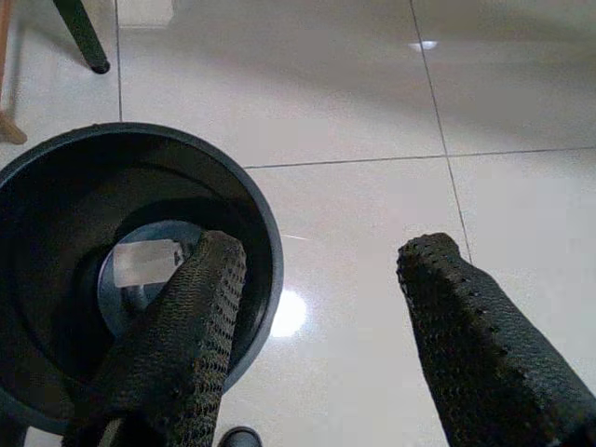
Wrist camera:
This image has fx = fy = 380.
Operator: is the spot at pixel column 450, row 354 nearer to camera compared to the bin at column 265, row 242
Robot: Yes
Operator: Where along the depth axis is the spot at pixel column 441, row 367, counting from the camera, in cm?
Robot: 7.4 centimetres from the camera.
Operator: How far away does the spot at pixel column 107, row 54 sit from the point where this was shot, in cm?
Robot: It's roughly 56.1 centimetres from the lens.
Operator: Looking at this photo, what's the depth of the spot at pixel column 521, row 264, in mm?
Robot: It's 608 millimetres away.
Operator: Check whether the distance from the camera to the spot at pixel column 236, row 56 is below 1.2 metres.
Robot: Yes
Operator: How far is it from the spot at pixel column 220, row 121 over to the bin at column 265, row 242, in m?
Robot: Around 0.315 metres, point to point.
